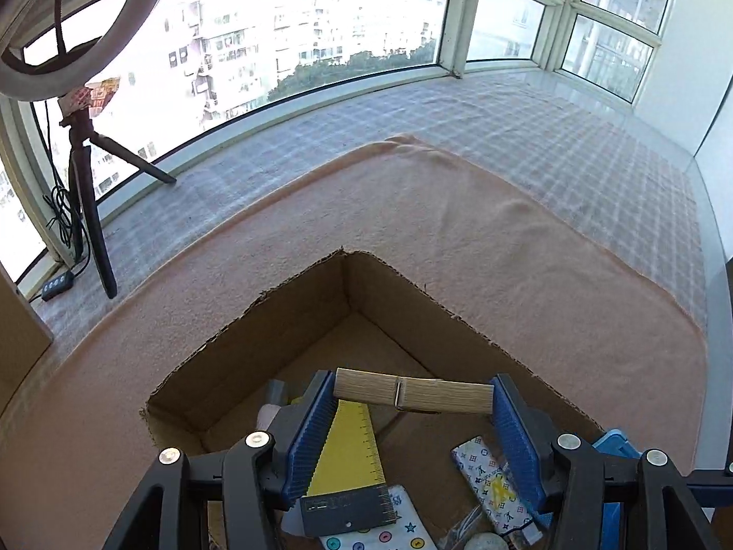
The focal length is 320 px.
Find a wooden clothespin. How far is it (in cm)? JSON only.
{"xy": [413, 394], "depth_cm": 11.0}
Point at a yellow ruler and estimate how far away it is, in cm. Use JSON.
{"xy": [350, 450], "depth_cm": 16.3}
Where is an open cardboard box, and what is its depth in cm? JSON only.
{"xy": [246, 323], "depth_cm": 16.3}
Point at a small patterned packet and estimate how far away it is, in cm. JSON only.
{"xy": [490, 484], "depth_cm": 16.2}
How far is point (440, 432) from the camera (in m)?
0.19
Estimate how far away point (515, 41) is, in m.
0.87
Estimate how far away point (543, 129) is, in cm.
53.7
